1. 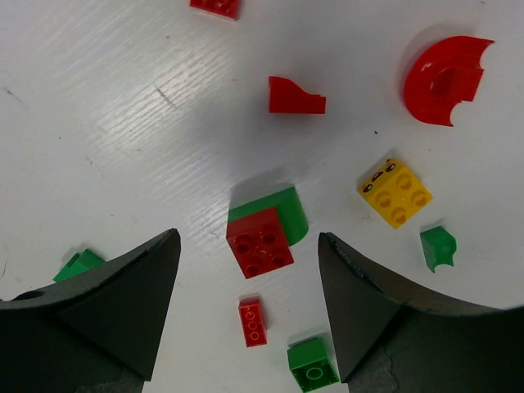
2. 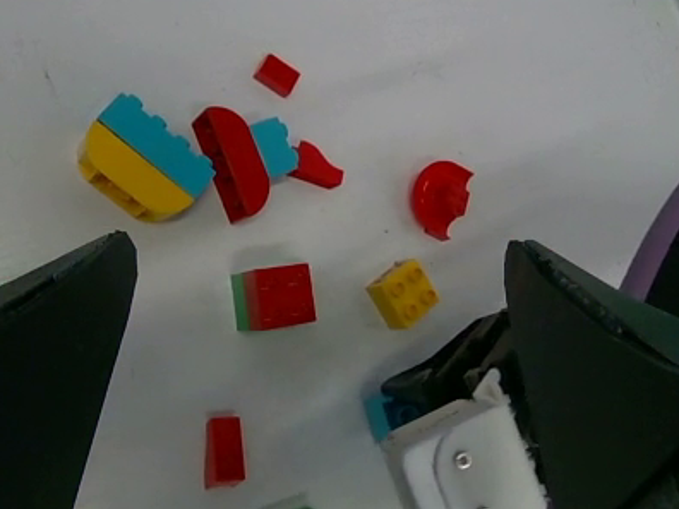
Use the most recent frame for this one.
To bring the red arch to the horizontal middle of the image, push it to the right.
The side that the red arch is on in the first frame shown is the right.
